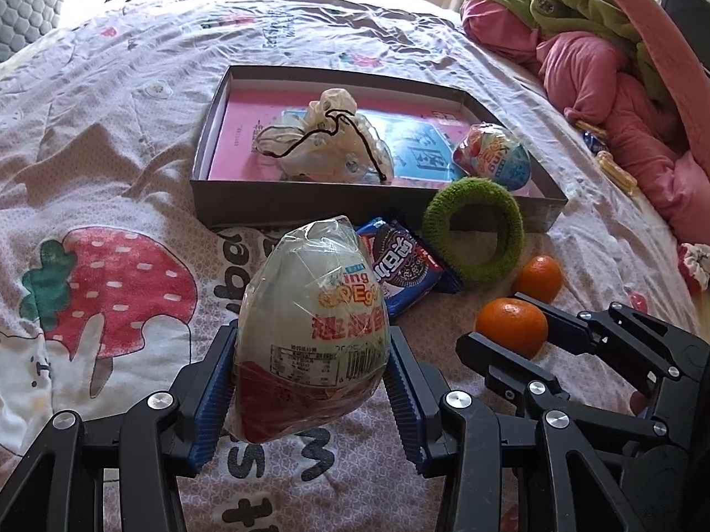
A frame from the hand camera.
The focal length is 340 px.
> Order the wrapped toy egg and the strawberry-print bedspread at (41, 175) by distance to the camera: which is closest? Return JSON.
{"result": "wrapped toy egg"}
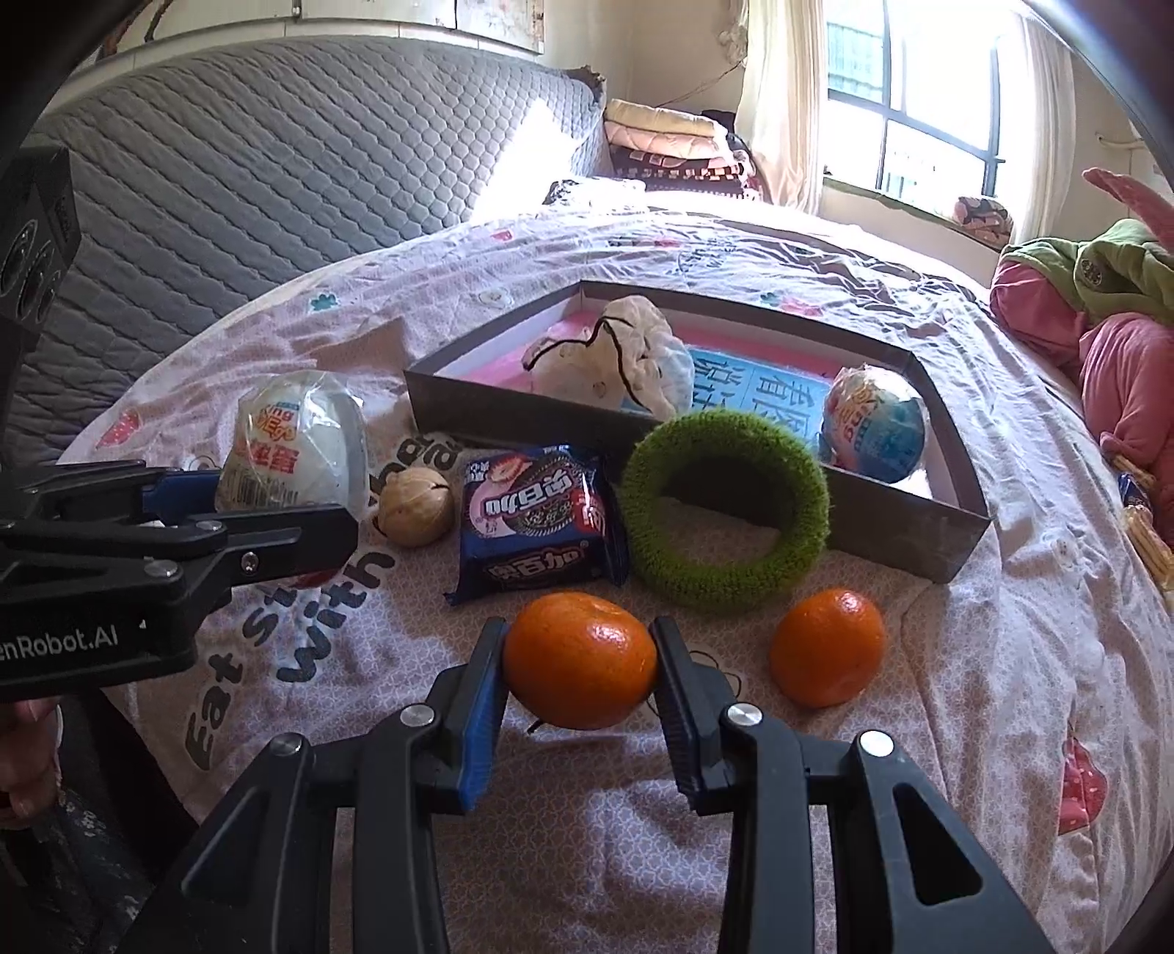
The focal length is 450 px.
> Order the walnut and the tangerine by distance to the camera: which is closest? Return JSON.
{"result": "tangerine"}
